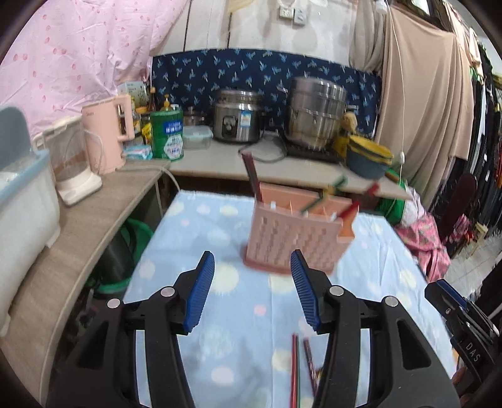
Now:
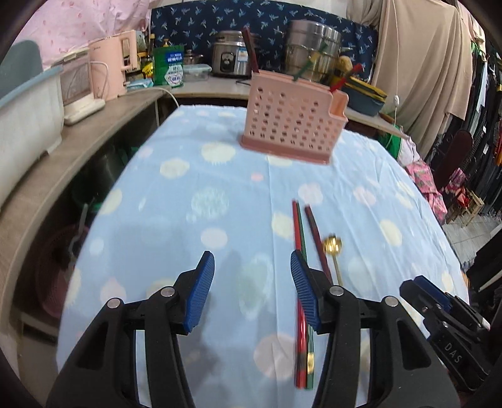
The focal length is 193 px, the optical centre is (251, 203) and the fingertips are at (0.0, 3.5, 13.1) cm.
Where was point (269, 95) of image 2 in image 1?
[273, 226]
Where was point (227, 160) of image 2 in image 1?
[231, 290]
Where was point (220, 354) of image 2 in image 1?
out of view
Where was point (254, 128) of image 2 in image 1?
[257, 253]
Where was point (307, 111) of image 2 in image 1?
[314, 237]
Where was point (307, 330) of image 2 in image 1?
out of view
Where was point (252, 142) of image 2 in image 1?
[256, 264]
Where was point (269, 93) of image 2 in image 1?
[273, 225]
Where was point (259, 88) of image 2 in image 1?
[264, 218]
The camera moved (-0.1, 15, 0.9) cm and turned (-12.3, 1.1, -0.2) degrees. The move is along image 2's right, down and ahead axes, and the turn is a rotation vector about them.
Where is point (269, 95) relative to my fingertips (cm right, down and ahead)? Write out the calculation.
Same point in image 1: (273, 226)
Lens distortion: too large to triangulate
Depth by eye ≈ 28.1 cm
Right of the camera ≈ 2.9 cm
Down from the camera ≈ -17.8 cm
Offset = (right, down, depth) - fingertips = (2.9, -17.8, 28.1) - (0.0, 3.5, 13.1) = (2.9, -21.3, 15.0) cm
If I closed now, would that point be between the fingertips? no
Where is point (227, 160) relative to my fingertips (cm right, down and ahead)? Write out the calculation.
Same point in image 1: (231, 290)
Lens distortion: too large to triangulate
Depth by eye ≈ 31.9 cm
Right of the camera = (x - centre x) · depth / focal length = (227 - 251) · 31.9 / 193 = -4.0 cm
Down from the camera = (y - centre y) · depth / focal length = (160 - 203) · 31.9 / 193 = -7.1 cm
Offset = (right, down, depth) - fingertips = (-4.0, -7.1, 31.9) - (0.0, 3.5, 13.1) = (-4.0, -10.6, 18.8) cm
If I closed now, would that point be between the fingertips? no
